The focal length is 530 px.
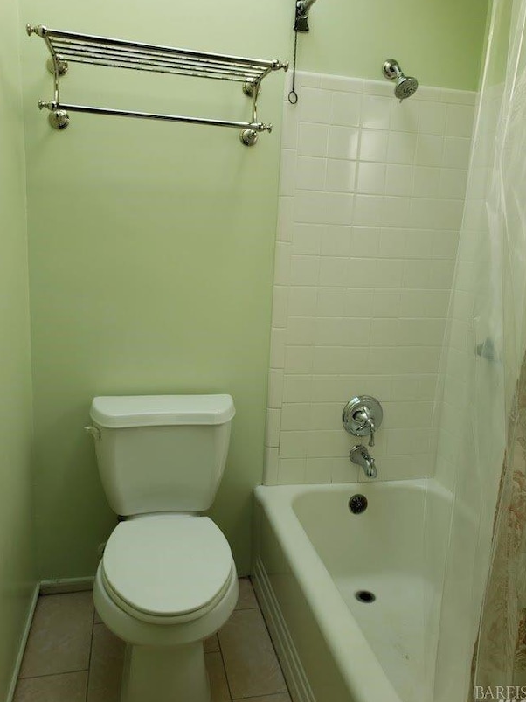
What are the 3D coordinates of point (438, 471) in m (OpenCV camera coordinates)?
(0.49, 0.33, 1.46)

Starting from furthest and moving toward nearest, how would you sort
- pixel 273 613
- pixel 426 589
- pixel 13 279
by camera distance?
pixel 273 613, pixel 13 279, pixel 426 589

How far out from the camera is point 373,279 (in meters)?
1.99

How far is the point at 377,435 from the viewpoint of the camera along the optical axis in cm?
213

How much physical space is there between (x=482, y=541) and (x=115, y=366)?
4.50 ft

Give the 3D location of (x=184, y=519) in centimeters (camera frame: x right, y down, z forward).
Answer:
(-26, 55, 173)

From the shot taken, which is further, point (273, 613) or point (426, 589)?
point (273, 613)

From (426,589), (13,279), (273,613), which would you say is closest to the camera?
(426,589)

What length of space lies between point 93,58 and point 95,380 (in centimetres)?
101

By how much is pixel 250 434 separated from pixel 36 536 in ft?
2.85

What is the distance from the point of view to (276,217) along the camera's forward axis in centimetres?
188

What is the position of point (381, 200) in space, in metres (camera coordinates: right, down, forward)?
(0.44, -0.55, 1.94)

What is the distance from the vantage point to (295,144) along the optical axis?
183 centimetres

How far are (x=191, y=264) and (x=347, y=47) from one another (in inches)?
36.2

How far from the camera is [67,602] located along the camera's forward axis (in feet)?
6.47

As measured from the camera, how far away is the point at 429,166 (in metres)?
1.96

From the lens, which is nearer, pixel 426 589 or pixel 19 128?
pixel 426 589

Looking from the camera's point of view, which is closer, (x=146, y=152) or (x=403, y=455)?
(x=146, y=152)

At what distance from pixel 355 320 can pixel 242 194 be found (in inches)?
24.6

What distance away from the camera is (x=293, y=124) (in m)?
1.82

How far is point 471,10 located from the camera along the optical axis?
188cm

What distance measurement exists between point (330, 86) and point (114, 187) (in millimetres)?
818

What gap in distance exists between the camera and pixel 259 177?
185 centimetres
